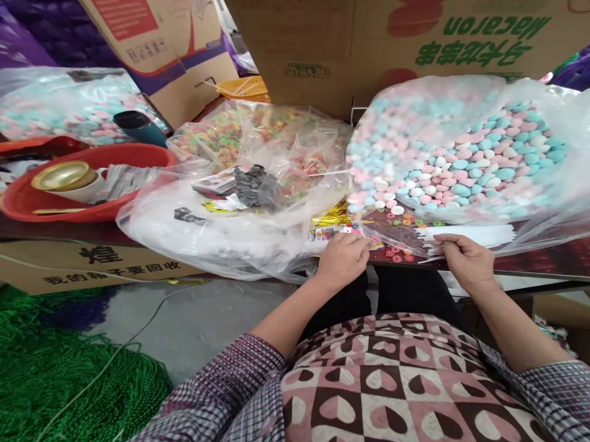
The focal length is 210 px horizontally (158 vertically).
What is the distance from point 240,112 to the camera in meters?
0.550

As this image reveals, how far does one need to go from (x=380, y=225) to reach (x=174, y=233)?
1.204 feet

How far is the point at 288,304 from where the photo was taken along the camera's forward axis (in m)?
0.304

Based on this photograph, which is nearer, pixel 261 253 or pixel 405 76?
pixel 261 253

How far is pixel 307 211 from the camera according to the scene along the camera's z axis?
363 millimetres

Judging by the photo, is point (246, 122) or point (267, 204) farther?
point (246, 122)

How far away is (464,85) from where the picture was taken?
35.4 centimetres

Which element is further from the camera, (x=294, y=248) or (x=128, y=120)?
(x=128, y=120)

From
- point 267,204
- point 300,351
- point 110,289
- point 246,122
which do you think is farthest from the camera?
point 110,289

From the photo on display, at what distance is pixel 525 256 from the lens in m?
0.302

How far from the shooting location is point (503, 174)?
0.305 metres

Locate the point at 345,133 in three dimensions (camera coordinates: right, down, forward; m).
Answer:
(0.139, -0.320, 0.549)

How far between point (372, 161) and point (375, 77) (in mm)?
300

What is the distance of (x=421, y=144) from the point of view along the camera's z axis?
0.359 m

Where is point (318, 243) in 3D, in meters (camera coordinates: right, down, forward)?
(0.047, 0.057, 0.398)

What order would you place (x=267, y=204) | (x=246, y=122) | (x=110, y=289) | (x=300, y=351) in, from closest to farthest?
(x=300, y=351), (x=267, y=204), (x=246, y=122), (x=110, y=289)

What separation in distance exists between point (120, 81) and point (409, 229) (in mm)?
930

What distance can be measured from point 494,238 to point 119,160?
0.890m

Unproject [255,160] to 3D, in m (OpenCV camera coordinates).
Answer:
(-0.094, -0.200, 0.545)

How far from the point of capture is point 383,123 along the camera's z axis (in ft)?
1.370

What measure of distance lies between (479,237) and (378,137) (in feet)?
1.119

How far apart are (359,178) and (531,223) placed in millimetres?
346

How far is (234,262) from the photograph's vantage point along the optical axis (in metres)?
0.413
